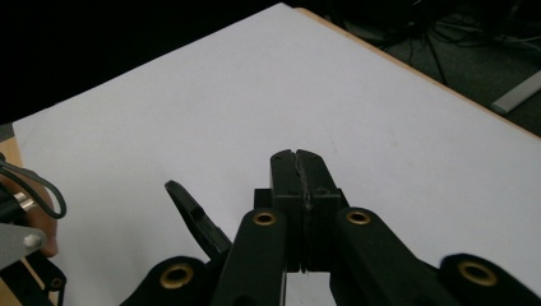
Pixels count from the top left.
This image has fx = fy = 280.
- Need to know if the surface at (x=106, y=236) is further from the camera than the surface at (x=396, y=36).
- nope
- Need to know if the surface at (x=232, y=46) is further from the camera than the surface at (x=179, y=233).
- yep
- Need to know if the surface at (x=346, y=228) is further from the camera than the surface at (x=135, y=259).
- nope
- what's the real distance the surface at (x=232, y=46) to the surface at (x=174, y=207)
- approximately 30.0 centimetres
